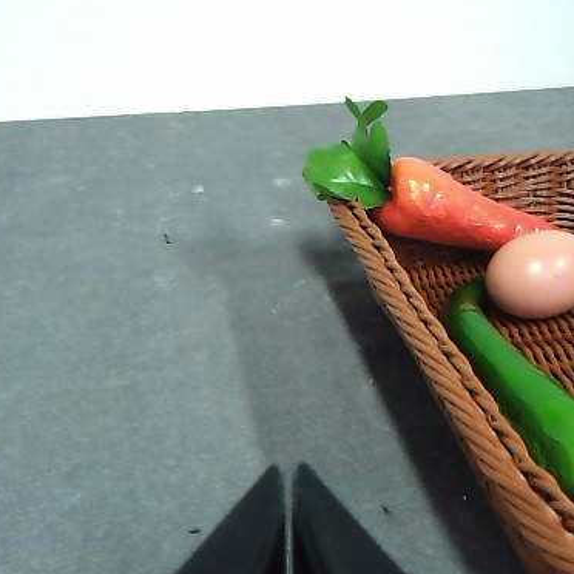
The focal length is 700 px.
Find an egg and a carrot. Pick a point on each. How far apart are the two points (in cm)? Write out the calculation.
Egg: at (540, 275), depth ≈ 35.2 cm
Carrot: at (417, 199), depth ≈ 37.6 cm
Difference in the image plane ≈ 7.1 cm
Depth difference = 37.6 - 35.2 = 2.4 cm
Straight-line distance = sqrt(difference in the image plane^2 + depth difference^2) = sqrt(7.1^2 + 2.4^2) = 7.5 cm
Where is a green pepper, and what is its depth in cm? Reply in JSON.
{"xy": [567, 437], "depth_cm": 26.0}
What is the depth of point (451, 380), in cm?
24.7
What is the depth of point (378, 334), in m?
0.390
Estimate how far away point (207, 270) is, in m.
0.454
